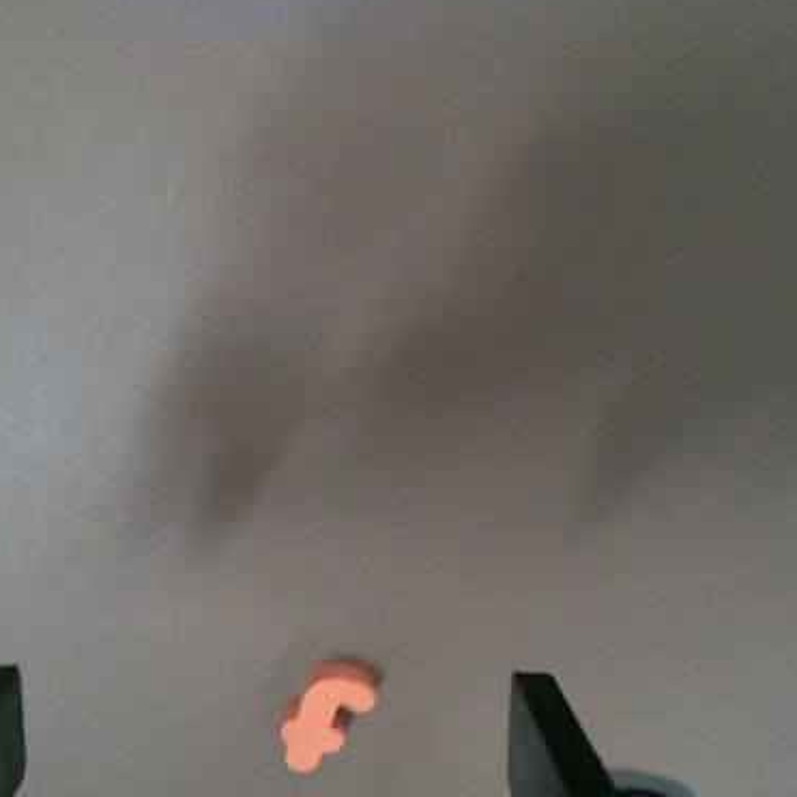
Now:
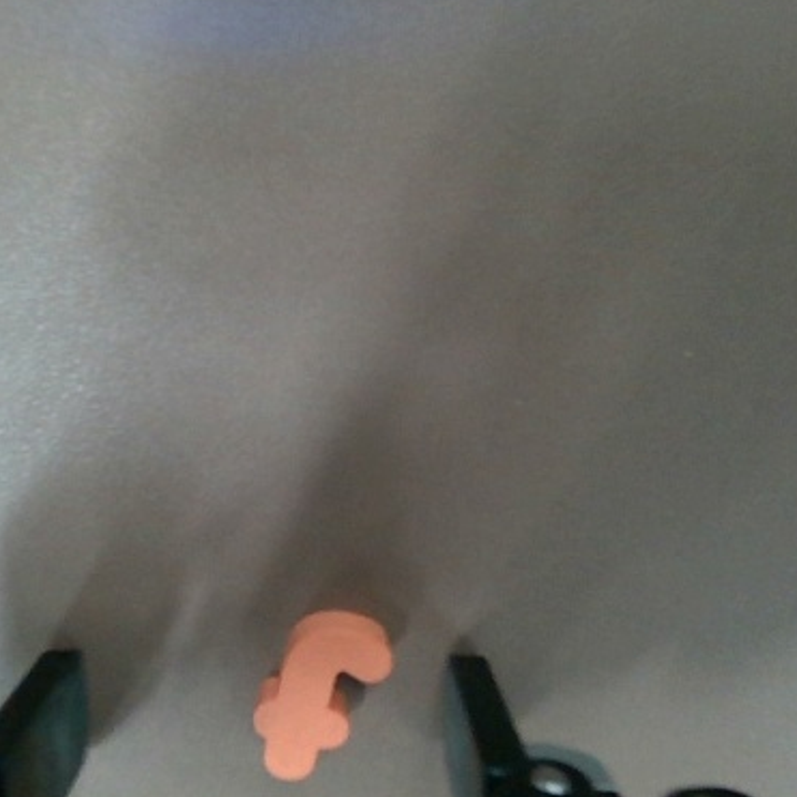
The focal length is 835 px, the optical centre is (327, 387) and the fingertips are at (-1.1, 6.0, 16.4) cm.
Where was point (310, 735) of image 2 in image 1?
[315, 745]
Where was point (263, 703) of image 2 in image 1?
[284, 721]
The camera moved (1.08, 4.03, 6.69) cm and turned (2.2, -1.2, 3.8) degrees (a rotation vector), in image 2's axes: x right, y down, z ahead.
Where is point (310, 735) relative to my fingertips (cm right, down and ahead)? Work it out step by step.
Same point in image 1: (315, 745)
Lens distortion: small
Without the rotation = (315, 745) rotated by (-2.2, 1.2, -3.8) degrees = (358, 783)
Shift in x = 358 − 310 = 48 px
Pixels from centre = 358 − 327 = 31 px
Depth = (focal length × move right − pixels from centre × move ahead) ÷ shift = (835 × 1.08 − 31 × 6.69) ÷ 48 = (901.8 − 207.39) ÷ 48 = 694.41 ÷ 48 = 14.5 cm
Right of the camera = (x − centre x) × depth ÷ focal length = (310 − 327) × 14.5 ÷ 835 = -0.3 cm
Down from the camera = (y − centre y) × depth ÷ focal length = (735 − 387) × 14.5 ÷ 835 = 6.0 cm
From the fingertips = (right, down, depth) − fingertips = (-0.3, 6.0, 14.5) − (-1.1, 6.0, 16.4) = (0.8, 0.0, -1.9) cm
Between the fingers? yes
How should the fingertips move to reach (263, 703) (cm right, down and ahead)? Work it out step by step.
Same point in image 1: (284, 721)
Lens distortion: small
Without the rotation = (284, 721) rotated by (-2.2, 1.2, -3.8) degrees = (325, 760)
Shift in x = 325 − 263 = 62 px
Pixels from centre = 325 − 327 = -2 px
Depth = (focal length × move right − pixels from centre × move ahead) ÷ shift = (835 × 1.08 − (-2) × 6.69) ÷ 62 = (901.8 − (-13.38)) ÷ 62 = 915.18 ÷ 62 = 14.8 cm
Right of the camera = (x − centre x) × depth ÷ focal length = (263 − 327) × 14.8 ÷ 835 = -1.1 cm
Down from the camera = (y − centre y) × depth ÷ focal length = (703 − 387) × 14.8 ÷ 835 = 5.6 cm
From the fingertips = (right, down, depth) − fingertips = (-1.1, 5.6, 14.8) − (-1.1, 6.0, 16.4) = (0.0, -0.4, -1.6) cm
Between the fingers? yes
